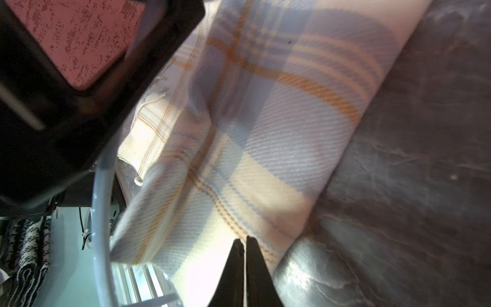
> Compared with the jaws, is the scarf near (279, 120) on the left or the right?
right
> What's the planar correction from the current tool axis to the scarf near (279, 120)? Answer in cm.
2.3 to the right / 5.3 up
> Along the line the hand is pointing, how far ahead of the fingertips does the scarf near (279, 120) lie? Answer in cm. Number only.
4.9
